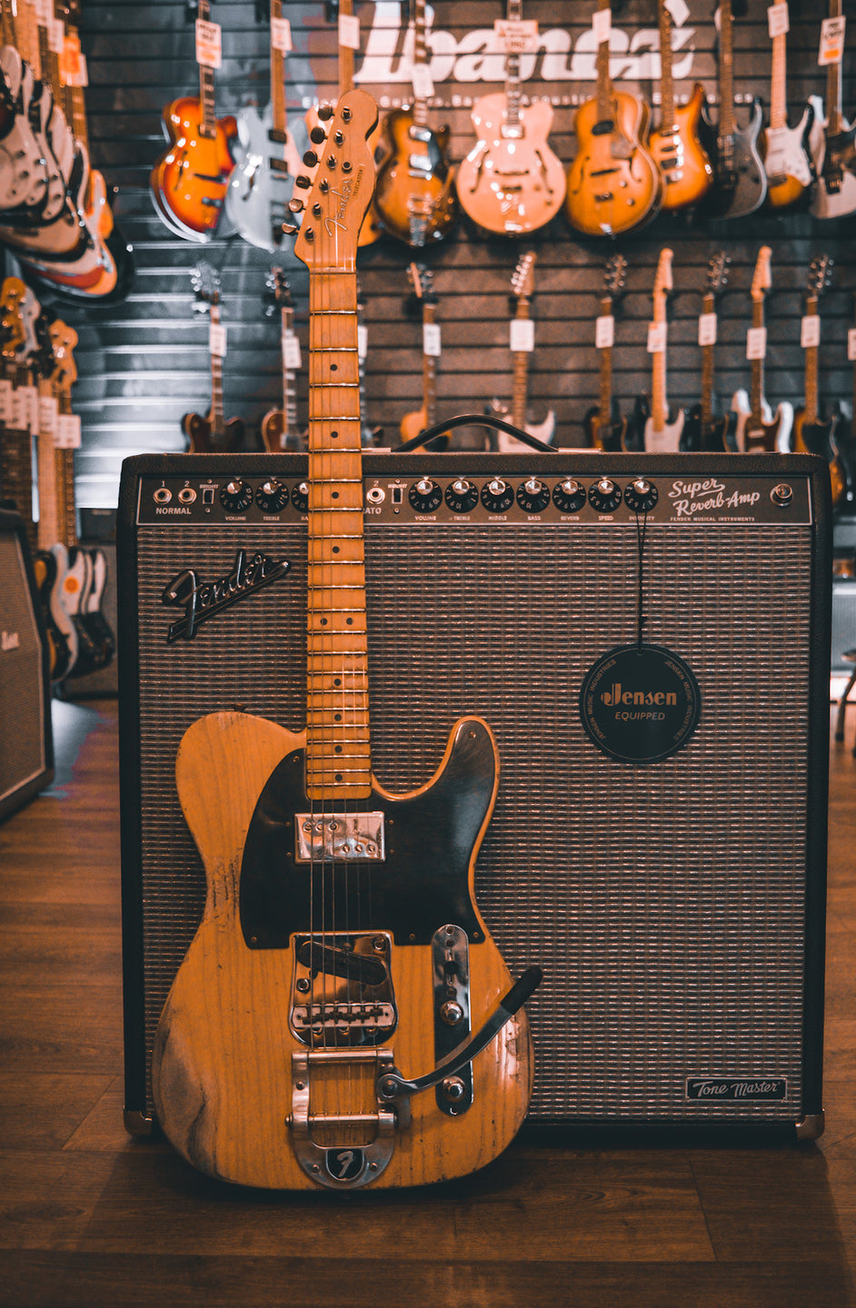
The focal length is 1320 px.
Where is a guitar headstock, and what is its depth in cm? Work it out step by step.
Location: (336, 184)
Opposite edges: (321, 271), (353, 91)
Size in the image = sqrt((353 - 321)^2 + (271 - 91)^2) = 183 px
Physical size ≈ 16.3 cm
Distance from the camera = focal length * physical size / size in the image = 1320 * 16.3 / 183 = 117.6 cm
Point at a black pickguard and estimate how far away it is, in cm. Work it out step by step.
Location: (371, 886)
Opposite edges: (240, 904), (488, 810)
Size in the image = sqrt((488 - 240)^2 + (904 - 810)^2) = 265 px
Physical size ≈ 23.0 cm
Distance from the camera = focal length * physical size / size in the image = 1320 * 23.0 / 265 = 114.6 cm
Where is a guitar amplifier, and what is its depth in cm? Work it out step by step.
Location: (579, 712)
Opposite edges: (124, 471), (820, 921)
Size in the image = sqrt((820 - 124)^2 + (921 - 471)^2) = 829 px
Physical size ≈ 75.6 cm
Distance from the camera = focal length * physical size / size in the image = 1320 * 75.6 / 829 = 120.4 cm
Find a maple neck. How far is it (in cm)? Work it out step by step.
Location: (334, 550)
Opposite edges: (334, 272), (338, 798)
Size in the image = sqrt((338 - 334)^2 + (798 - 272)^2) = 526 px
Physical size ≈ 46.6 cm
Distance from the camera = focal length * physical size / size in the image = 1320 * 46.6 / 526 = 116.9 cm
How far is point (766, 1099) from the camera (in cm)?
121.4
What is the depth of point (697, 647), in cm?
119.8
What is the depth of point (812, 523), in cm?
118.6
